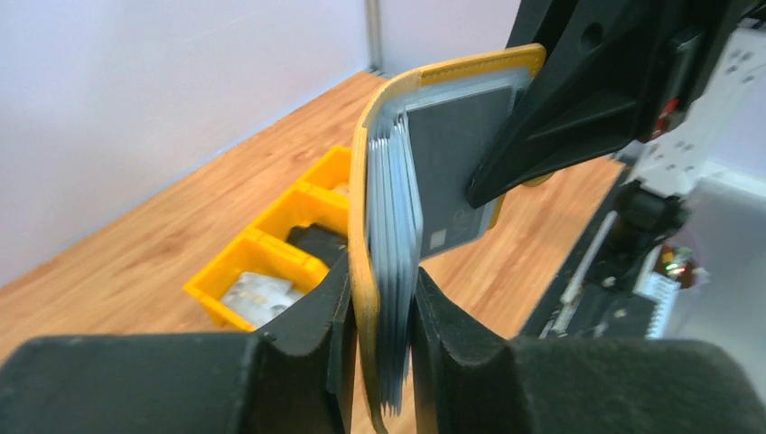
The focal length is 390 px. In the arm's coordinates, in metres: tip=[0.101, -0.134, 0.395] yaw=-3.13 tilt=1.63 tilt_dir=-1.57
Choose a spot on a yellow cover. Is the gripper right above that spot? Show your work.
Yellow cover: pixel (522, 56)
Where the gripper would land: (388, 269)
Gap right in the picture ≈ 0.055 m
Gap up in the picture ≈ 0.060 m
Picture right, in the arm's axes = (cos(yaw), sin(yaw)) = (cos(-3.13), sin(-3.13)) = (-1.000, -0.012)
Picture up, in the arm's axes = (-sin(yaw), cos(yaw)) = (0.012, -1.000)
Move = gap right · picture right + gap up · picture up = 0.055 · (-1.000, -0.012) + 0.060 · (0.012, -1.000) = (-0.054, -0.061) m
Target = tip + move = (0.101, -0.134) + (-0.054, -0.061) = (0.047, -0.195) m
Length of the move = √((-0.054)² + (-0.061)²) = 0.081 m
Lined up (within 0.02 m)? 0.081 ≥ 0.02, so no
